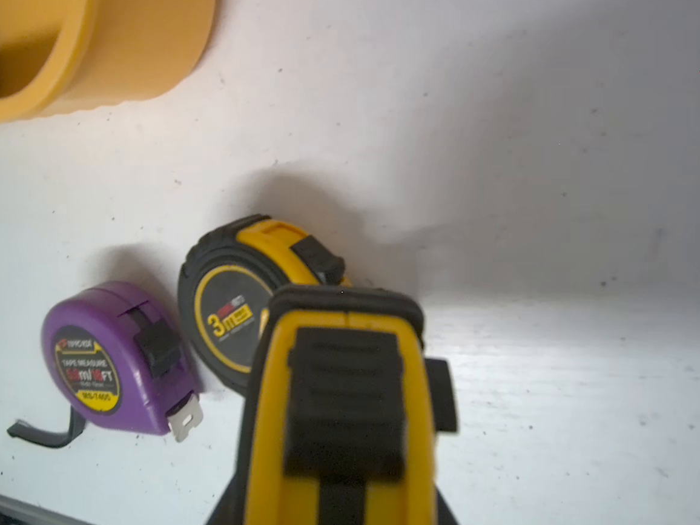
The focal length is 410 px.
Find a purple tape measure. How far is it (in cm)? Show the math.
Location: (118, 361)
Edge pixels: (99, 284), (105, 427)
Span in pixels = sqrt((105 - 99)^2 + (427 - 284)^2) = 143 px
Actual span ≈ 6.5 cm
Distance = focal length * actual span / span in pixels = 410 * 6.5 / 143 = 18.6 cm
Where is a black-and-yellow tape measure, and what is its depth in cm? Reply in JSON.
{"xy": [255, 255], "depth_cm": 13.5}
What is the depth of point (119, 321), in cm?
17.9
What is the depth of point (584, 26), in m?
0.114
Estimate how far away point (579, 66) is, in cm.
11.6
